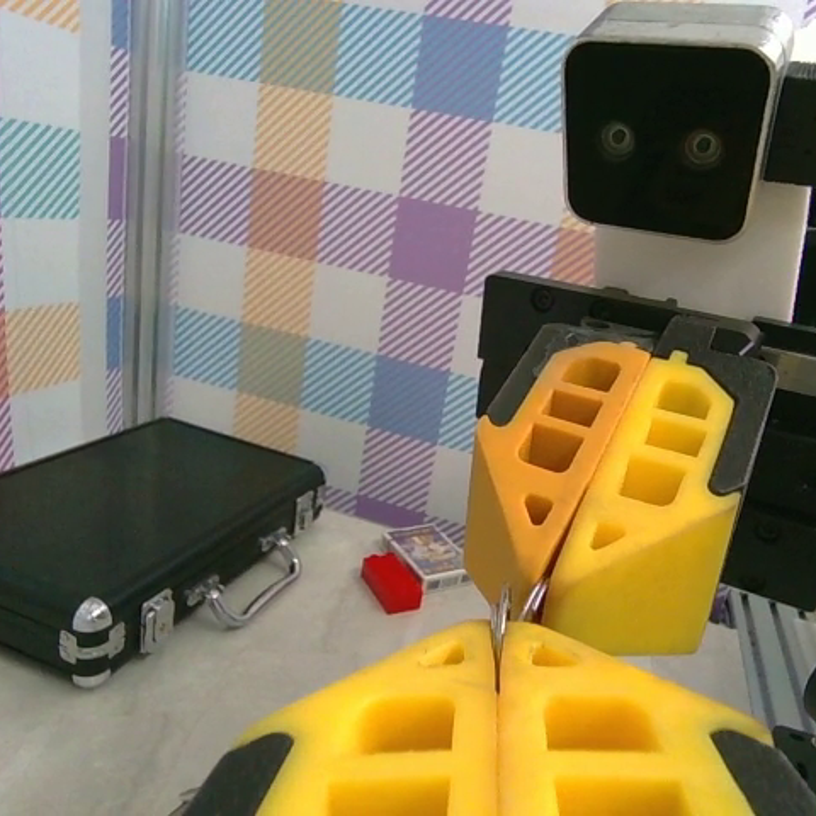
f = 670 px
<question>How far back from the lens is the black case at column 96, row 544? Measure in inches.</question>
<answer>Approx. 18.8 inches</answer>
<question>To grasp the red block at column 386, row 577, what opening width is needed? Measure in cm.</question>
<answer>Approx. 3.7 centimetres</answer>
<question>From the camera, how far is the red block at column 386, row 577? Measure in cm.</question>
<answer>Approx. 59.5 centimetres</answer>
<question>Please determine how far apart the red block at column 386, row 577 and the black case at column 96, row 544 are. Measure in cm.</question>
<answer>Approx. 23.1 centimetres</answer>
